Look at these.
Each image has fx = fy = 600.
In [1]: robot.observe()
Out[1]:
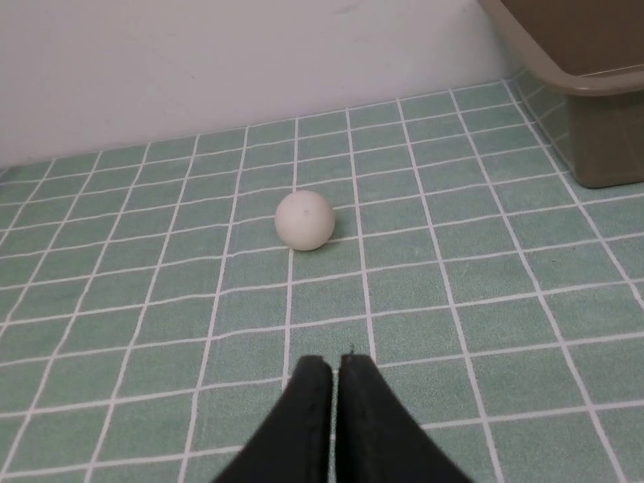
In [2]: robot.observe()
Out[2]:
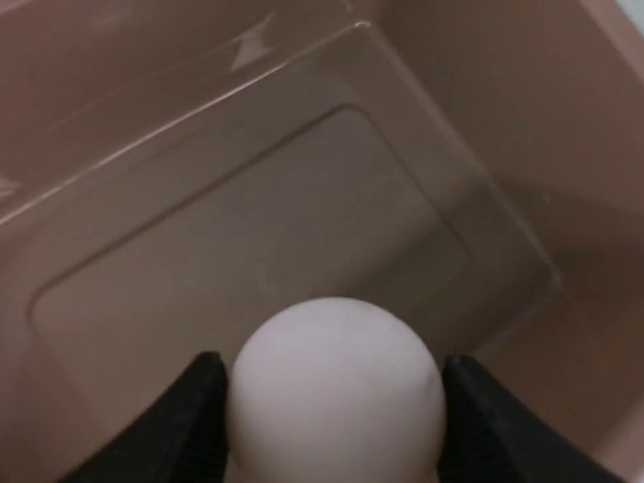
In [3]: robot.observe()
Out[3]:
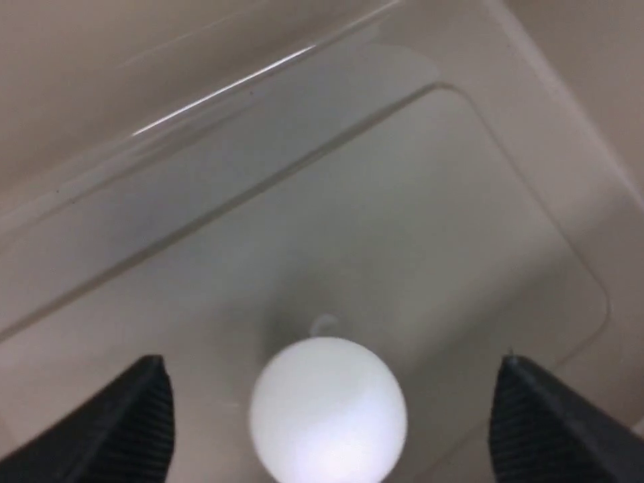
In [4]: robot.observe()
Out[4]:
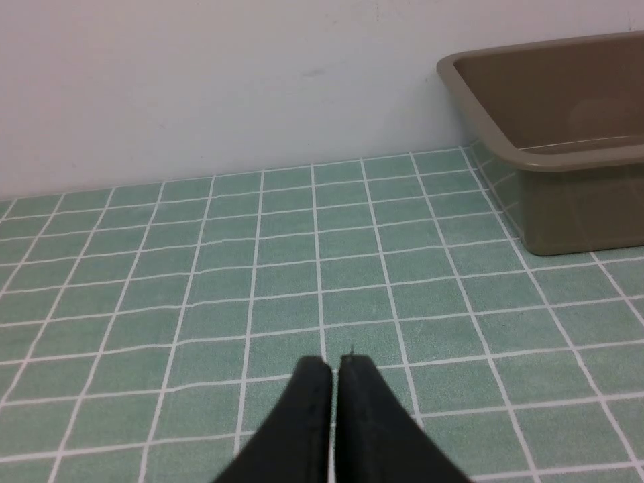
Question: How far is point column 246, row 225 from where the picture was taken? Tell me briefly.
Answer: The depth is 51 cm.

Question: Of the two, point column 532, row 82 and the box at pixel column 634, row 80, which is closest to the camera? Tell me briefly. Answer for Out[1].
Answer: The closer one is the box at pixel column 634, row 80.

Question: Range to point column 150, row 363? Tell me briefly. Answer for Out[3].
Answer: It's 11 cm away.

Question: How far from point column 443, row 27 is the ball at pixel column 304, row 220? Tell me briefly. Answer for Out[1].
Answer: Best guess: 26 cm.

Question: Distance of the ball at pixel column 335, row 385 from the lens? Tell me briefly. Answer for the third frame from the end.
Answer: 10 cm.

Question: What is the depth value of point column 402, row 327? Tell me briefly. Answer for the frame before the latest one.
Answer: I'd say 19 cm.

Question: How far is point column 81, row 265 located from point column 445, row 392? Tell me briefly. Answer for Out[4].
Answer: About 31 cm, straight-line.

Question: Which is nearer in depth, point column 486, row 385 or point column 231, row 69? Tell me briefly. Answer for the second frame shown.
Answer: Point column 486, row 385 is closer.

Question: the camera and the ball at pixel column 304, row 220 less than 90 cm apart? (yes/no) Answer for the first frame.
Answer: Yes

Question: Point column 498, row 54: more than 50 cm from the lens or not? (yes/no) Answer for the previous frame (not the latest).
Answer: No

